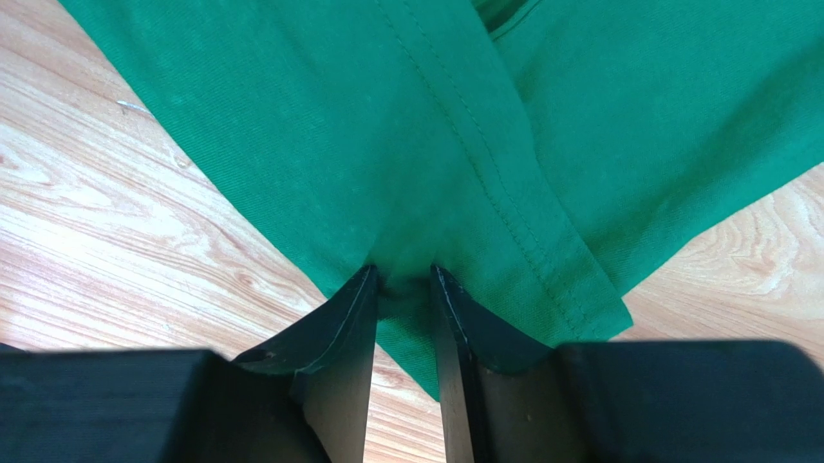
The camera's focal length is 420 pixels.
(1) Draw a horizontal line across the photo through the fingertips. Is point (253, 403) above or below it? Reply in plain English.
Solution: In the photo, point (253, 403) is below the fingertips.
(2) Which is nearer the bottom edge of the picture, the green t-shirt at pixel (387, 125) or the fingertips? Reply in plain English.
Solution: The fingertips are nearer the bottom of the picture than the green t-shirt at pixel (387, 125).
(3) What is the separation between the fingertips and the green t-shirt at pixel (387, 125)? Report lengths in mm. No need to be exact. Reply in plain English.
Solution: The Euclidean distance from the gripper fingertips to the green t-shirt at pixel (387, 125) is 54 mm.
